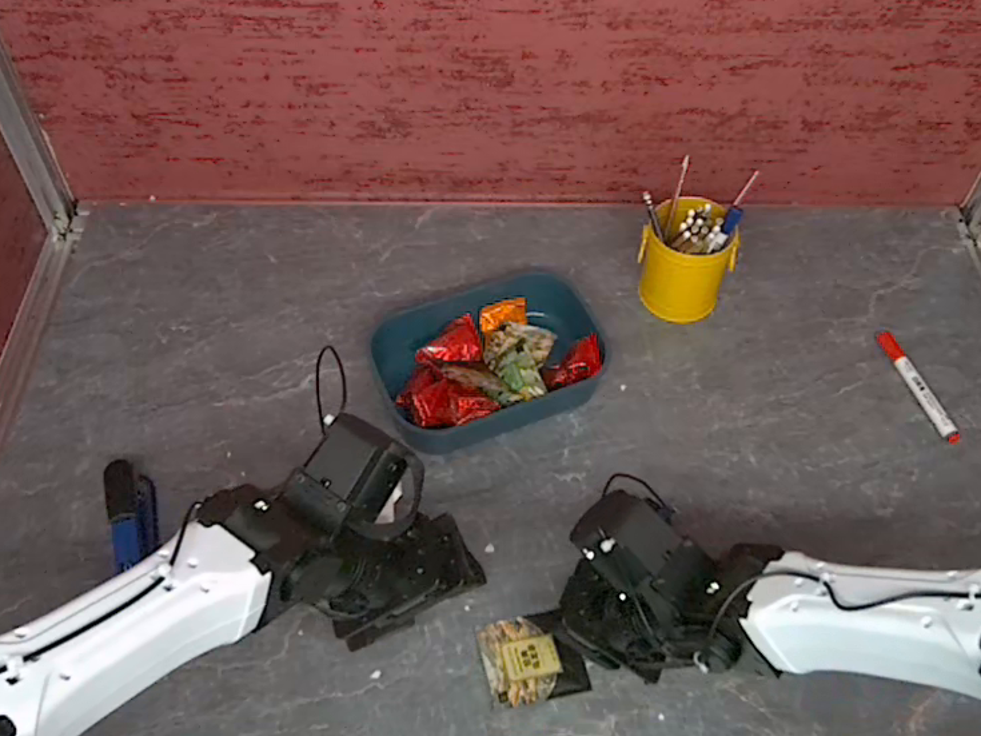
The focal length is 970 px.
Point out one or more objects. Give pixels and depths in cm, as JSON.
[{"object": "yellow metal pencil bucket", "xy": [685, 250], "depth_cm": 103.7}, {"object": "blue black stapler", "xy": [131, 497], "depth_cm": 94.6}]
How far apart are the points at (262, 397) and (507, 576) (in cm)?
33.8
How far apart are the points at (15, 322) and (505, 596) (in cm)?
69.8
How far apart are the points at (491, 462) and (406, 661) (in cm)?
21.9
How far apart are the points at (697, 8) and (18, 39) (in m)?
0.753
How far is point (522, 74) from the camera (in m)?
1.114
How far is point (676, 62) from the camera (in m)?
1.101
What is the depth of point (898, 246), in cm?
120.8
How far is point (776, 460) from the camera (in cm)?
101.2
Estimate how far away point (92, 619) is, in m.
0.502
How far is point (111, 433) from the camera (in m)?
1.026
